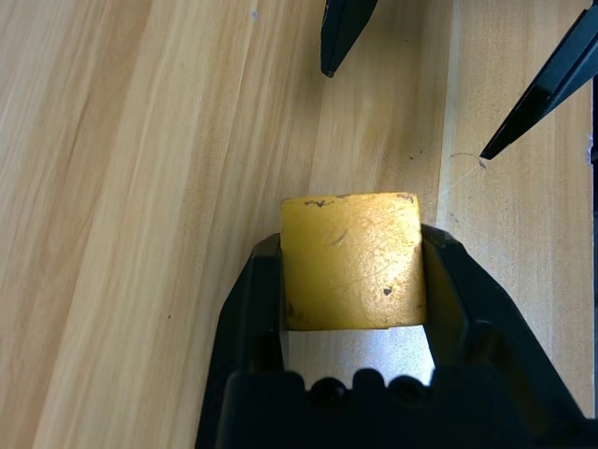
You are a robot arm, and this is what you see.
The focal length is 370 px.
### Who's closer to the camera, the yellow block at pixel column 354, row 260 or point column 537, row 192?
The yellow block at pixel column 354, row 260 is in front.

### Is point column 33, row 184 nearer to the point the photo was taken from than point column 198, row 359?
No

### how far away is point column 355, row 307 from the camera in this shot
Use inches.
I'd estimate 4.1 in.

